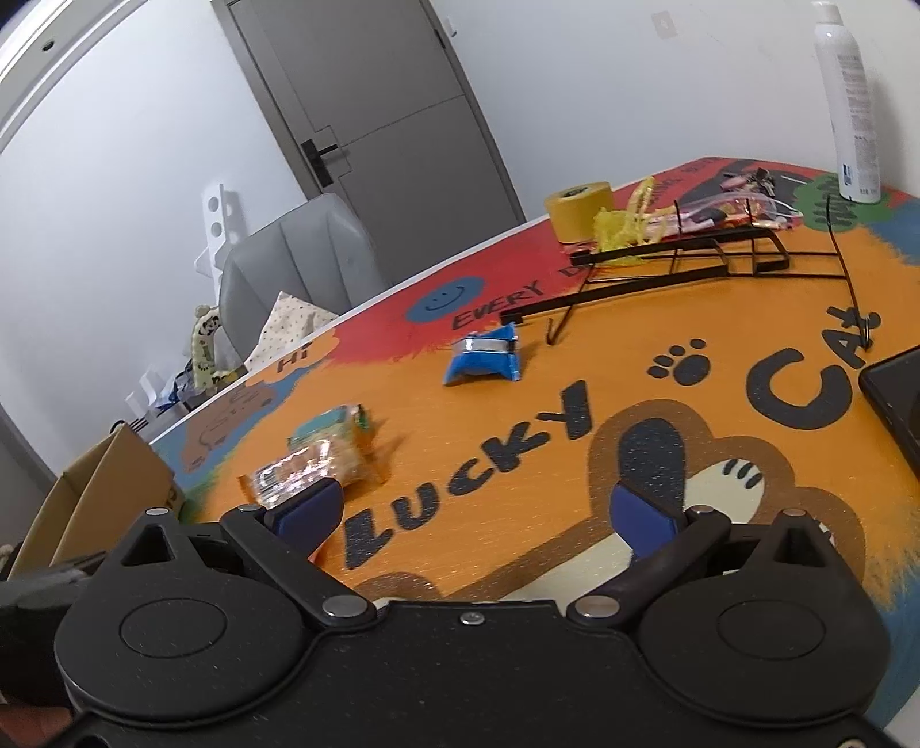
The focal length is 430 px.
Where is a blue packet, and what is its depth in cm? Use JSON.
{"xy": [483, 360], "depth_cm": 30.3}
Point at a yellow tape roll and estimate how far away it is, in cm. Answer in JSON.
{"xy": [578, 210], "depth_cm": 42.8}
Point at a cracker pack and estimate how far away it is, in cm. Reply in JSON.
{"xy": [305, 469], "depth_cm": 26.3}
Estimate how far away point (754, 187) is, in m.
0.405
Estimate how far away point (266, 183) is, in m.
1.616
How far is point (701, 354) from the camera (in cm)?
24.4
